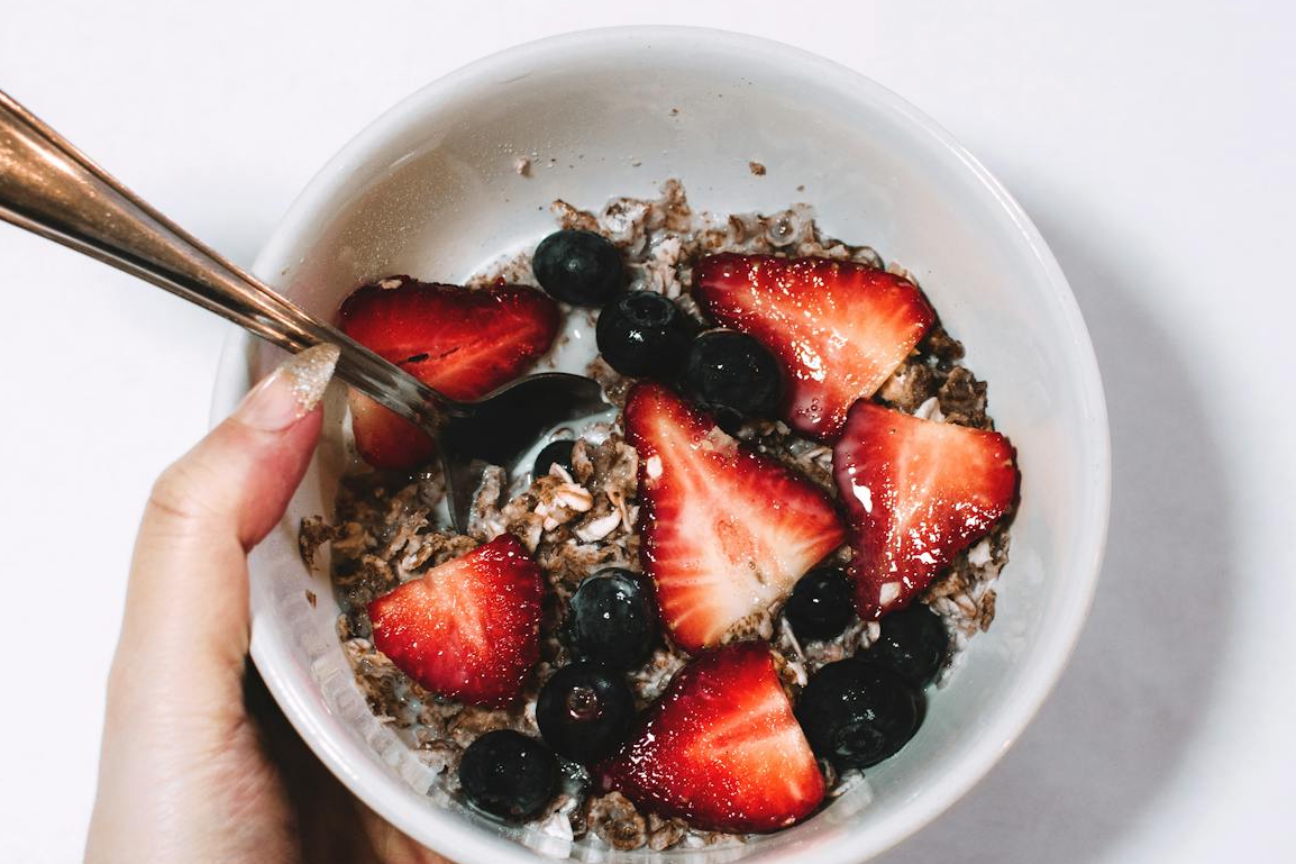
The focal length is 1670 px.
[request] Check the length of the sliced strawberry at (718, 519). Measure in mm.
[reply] It's about 45 mm long.
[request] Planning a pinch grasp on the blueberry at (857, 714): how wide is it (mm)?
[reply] Maybe 21 mm.
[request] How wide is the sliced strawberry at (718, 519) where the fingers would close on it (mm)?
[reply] Best guess: 31 mm.
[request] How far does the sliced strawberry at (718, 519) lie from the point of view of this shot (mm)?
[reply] Close to 294 mm.
